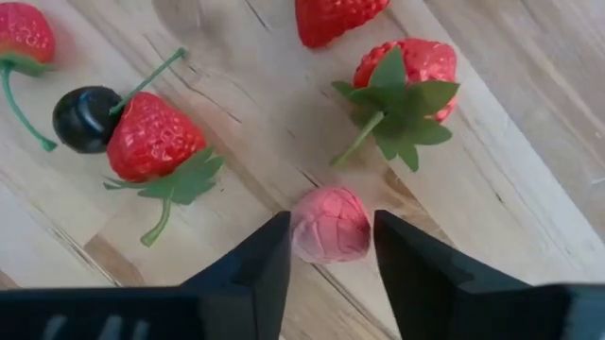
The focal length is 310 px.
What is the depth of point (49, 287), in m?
0.15
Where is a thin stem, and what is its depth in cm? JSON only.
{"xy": [47, 143], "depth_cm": 12.5}
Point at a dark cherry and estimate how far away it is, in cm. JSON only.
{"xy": [85, 124], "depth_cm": 10.7}
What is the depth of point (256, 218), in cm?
13.0
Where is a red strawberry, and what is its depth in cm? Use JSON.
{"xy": [326, 17], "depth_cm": 9.5}
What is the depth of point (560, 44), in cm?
10.3
